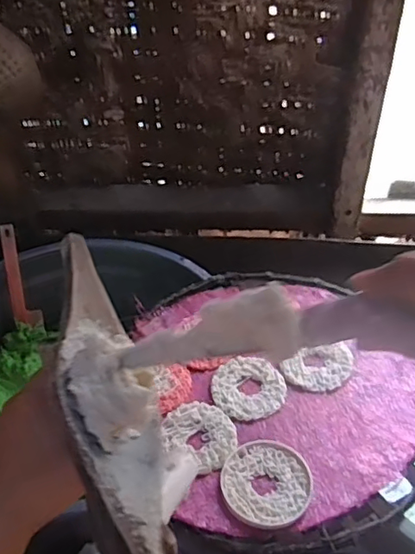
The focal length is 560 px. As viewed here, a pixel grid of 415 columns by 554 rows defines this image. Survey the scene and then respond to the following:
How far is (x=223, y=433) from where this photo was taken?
0.562 m

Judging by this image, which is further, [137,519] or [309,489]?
[309,489]

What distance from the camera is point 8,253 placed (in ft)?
2.507

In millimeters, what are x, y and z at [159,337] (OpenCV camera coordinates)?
(-24, 30, 271)

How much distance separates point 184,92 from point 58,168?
0.252 meters

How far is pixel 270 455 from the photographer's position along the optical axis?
54.5cm

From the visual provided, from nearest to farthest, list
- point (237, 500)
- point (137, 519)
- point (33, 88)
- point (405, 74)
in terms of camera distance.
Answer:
point (137, 519)
point (237, 500)
point (33, 88)
point (405, 74)

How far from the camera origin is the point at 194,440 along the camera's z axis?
1.825 ft

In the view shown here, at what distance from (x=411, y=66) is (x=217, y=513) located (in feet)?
3.528

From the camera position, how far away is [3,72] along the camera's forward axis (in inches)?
26.21

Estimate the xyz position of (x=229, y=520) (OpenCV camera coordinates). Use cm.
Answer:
(2.2, 22.6, 49.5)

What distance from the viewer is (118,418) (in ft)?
0.923

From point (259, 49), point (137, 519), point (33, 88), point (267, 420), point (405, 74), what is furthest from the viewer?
point (405, 74)

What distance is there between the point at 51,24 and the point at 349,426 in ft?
2.229

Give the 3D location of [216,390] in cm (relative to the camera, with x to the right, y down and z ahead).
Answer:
(1.0, 12.5, 60.4)

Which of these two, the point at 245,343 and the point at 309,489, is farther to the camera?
the point at 309,489

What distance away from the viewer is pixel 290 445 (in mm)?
556

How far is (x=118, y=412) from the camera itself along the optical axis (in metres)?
0.281

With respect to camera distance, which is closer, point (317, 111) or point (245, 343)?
point (245, 343)

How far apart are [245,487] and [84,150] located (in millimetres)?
653

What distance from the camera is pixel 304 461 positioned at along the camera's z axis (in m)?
0.539

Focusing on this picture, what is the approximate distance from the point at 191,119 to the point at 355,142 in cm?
26.0

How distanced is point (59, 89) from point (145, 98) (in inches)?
5.31
